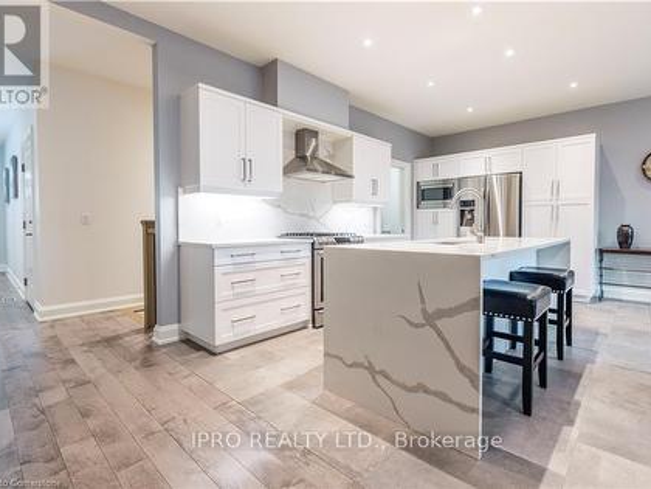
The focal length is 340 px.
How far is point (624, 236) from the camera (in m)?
4.445
